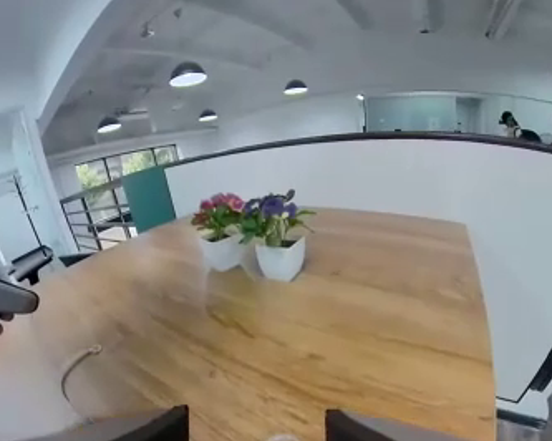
the spot at 153,87 depth (cm):
516.3
measured depth of the spot at 385,242 (cm):
55.1
lens-to-spot at 430,241 distance (cm):
54.6
the spot at 153,327 distance from viewpoint (cm):
32.1
foreground pick, the spot at 279,155 vs the spot at 451,344:
spot at 451,344
